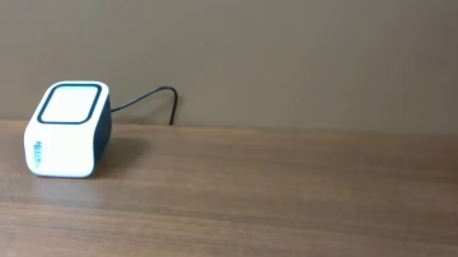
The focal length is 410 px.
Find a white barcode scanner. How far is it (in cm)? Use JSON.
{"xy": [68, 134], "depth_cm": 49.2}
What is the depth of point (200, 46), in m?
0.588
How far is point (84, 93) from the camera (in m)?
0.546
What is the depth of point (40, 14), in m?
0.611
